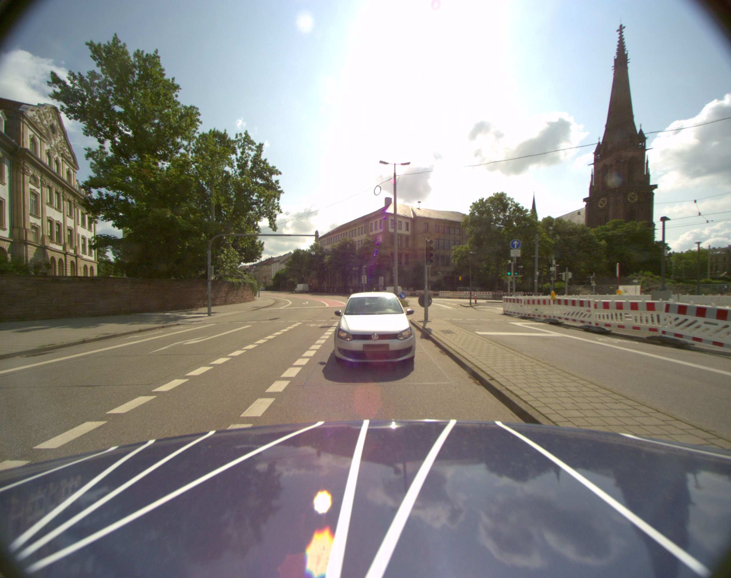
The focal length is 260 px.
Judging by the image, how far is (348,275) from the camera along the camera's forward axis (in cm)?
6698

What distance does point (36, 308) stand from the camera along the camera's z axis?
1280cm

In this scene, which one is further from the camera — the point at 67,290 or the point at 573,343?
the point at 67,290

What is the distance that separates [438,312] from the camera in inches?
678

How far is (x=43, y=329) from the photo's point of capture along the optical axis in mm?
10864

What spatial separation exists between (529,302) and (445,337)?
25.9 feet

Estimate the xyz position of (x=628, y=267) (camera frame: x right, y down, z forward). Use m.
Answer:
(64.41, -6.04, 63.24)

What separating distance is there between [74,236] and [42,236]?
9515 mm

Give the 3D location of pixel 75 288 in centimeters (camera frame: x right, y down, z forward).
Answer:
(-1591, -21, 1399)

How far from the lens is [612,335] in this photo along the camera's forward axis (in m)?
9.63

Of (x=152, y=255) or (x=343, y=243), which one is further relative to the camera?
(x=343, y=243)

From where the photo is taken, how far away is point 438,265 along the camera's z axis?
2696 inches

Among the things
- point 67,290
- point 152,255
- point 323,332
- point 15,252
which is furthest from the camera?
point 15,252

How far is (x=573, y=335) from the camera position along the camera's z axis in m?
9.07

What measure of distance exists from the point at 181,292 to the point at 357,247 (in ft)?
166

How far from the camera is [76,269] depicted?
1454 inches

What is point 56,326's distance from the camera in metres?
11.5

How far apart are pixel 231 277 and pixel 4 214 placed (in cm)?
2044

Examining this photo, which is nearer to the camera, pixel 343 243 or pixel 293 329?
pixel 293 329

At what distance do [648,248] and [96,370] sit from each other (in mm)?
92546

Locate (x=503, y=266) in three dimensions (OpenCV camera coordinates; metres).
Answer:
(28.12, -5.27, 52.84)

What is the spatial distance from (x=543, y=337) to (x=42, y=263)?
150 feet

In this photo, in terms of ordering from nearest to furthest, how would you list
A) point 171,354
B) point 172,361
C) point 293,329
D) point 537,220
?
point 172,361 → point 171,354 → point 293,329 → point 537,220
